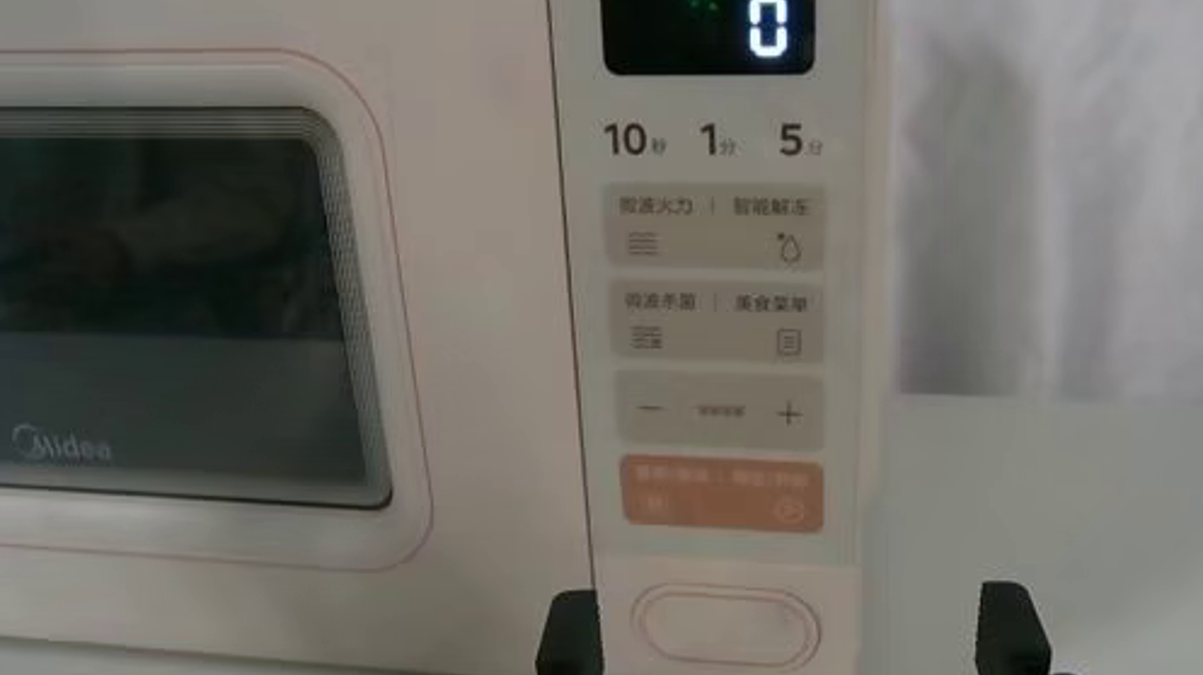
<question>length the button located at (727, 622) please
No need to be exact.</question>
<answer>0.06 metres.</answer>
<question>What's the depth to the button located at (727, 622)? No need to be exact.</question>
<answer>0.29 metres.</answer>
